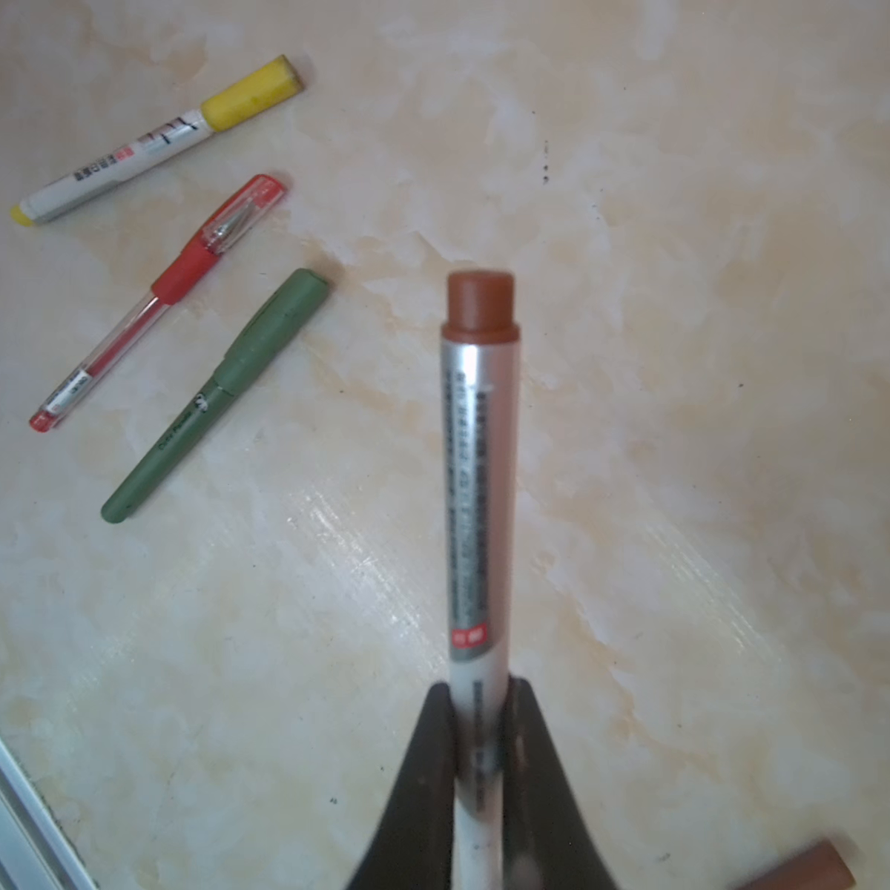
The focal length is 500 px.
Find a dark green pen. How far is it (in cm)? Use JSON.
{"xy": [299, 298], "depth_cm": 19.2}
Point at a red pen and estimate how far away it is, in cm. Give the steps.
Position in the image: (244, 208)
Edge pixels: (31, 426), (273, 178)
Span in the image = √((273 − 31)² + (426 − 178)²) = 347 px
Actual span ≈ 15.1 cm
Distance = focal length × actual span / span in the image = 500 × 15.1 / 347 = 21.8 cm
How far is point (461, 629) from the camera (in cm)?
7.9
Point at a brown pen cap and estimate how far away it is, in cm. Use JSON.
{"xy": [481, 291], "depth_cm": 6.2}
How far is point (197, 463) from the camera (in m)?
0.215
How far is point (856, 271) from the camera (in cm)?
16.5
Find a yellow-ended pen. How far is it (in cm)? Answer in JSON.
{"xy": [274, 81], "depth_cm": 19.4}
